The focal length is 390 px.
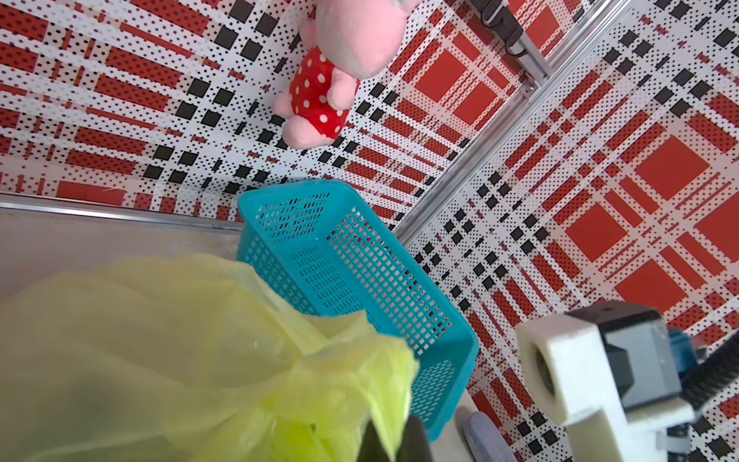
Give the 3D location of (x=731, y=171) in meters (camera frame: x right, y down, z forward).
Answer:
(0.514, -0.079, 0.522)

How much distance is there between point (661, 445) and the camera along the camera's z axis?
4.99 inches

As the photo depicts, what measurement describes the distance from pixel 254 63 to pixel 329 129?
0.415 feet

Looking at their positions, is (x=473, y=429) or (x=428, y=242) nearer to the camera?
(x=473, y=429)

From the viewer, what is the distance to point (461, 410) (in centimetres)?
65.1

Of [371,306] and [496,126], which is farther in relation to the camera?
[496,126]

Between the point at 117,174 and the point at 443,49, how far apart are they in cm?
46.7

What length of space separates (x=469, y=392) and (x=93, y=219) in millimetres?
671

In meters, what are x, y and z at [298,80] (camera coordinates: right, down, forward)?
(-0.077, -0.155, 0.428)

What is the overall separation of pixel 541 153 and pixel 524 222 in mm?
124

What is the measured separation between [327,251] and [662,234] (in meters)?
0.537

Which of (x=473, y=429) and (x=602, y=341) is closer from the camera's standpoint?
(x=602, y=341)

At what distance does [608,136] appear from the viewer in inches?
24.85

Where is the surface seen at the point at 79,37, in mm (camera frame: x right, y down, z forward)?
(-269, -169, 373)

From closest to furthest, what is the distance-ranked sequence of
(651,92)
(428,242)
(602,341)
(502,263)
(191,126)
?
(602,341) → (191,126) → (651,92) → (502,263) → (428,242)

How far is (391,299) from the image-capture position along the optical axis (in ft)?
2.211

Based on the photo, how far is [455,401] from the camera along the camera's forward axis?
1.592 feet

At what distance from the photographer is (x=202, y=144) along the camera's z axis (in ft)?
1.721

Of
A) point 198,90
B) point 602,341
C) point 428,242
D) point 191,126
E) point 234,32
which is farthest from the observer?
point 428,242

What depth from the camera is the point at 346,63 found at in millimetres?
384

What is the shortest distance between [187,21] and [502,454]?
672 millimetres

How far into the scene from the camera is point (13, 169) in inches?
17.45

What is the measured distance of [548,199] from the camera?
69.2 cm
